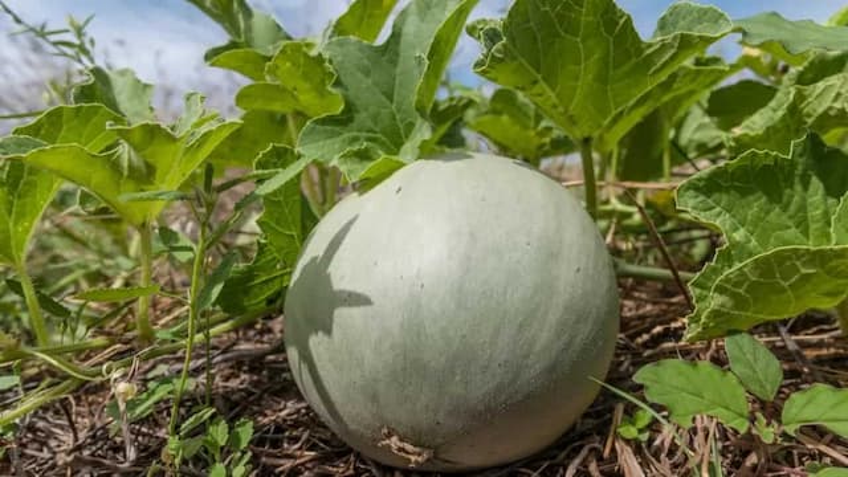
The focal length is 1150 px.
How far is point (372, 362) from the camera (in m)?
0.672
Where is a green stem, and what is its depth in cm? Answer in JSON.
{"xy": [192, 322], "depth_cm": 68.8}
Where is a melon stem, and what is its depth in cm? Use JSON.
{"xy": [588, 176], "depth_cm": 82.9}
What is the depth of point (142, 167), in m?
0.704
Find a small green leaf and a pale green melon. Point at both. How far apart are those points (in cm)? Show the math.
Small green leaf: pixel (694, 391), depth ≈ 62.7 cm
Pale green melon: pixel (452, 316), depth ≈ 65.9 cm
Gap in the image plane ≈ 13.7 cm
Depth gap = 65.9 − 62.7 = 3.2 cm
Total distance = √(gap in the image plane² + depth gap²) = √(13.7² + 3.2²) = 14.1 cm
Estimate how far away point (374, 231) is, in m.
0.692
